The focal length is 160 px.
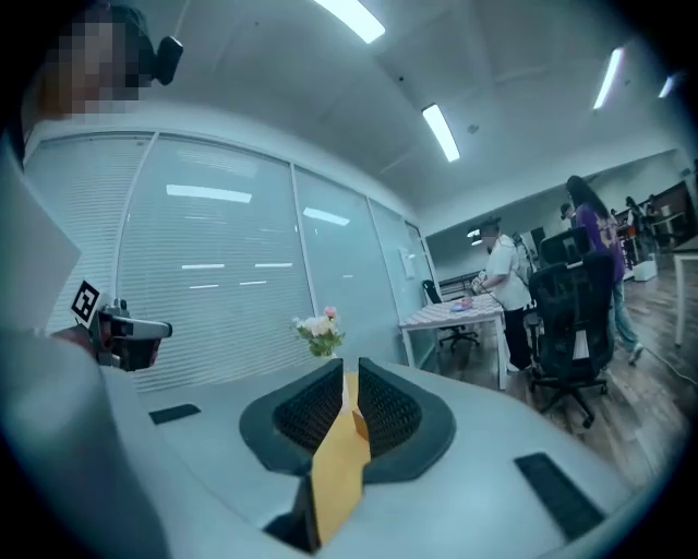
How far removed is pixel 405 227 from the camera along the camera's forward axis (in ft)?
9.391

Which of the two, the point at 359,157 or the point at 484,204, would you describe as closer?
the point at 359,157

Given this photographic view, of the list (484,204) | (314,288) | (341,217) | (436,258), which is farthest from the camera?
(436,258)

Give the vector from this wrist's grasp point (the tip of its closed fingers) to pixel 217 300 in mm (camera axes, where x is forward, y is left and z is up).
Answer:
(590, 657, -60)

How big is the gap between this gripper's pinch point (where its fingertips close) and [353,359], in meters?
1.266

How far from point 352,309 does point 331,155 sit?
1.828 metres

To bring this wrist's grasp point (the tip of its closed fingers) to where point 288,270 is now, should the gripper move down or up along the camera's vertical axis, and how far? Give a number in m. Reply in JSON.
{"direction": "up", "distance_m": 0.105}

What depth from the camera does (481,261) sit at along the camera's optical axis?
4961 mm

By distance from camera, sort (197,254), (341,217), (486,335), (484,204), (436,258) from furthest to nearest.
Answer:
1. (436,258)
2. (484,204)
3. (486,335)
4. (341,217)
5. (197,254)

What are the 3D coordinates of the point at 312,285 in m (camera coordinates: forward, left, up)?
(1.126, 0.259, -0.050)

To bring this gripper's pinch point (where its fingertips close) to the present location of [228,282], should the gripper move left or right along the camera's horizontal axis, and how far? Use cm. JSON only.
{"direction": "left", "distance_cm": 63.4}

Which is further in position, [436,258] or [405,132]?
[436,258]

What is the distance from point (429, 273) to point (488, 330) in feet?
5.198

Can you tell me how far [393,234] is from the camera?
2.368 m

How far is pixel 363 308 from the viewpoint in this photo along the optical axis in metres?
1.460

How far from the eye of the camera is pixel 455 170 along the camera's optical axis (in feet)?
9.543

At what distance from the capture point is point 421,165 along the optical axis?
3.009 m

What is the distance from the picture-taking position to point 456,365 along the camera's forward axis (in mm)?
1731

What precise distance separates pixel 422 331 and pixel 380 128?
3257mm

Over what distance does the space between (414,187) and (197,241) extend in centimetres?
426.8

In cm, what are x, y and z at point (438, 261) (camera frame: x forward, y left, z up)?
(583.7, -339.9, 64.1)

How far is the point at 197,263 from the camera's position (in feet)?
2.163

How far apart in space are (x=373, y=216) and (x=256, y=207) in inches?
58.29

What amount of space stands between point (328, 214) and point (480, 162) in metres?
3.671

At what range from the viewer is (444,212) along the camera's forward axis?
3.271 m

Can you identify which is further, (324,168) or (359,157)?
(359,157)

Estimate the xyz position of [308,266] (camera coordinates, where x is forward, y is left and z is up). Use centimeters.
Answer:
(114.3, 29.5, 8.0)
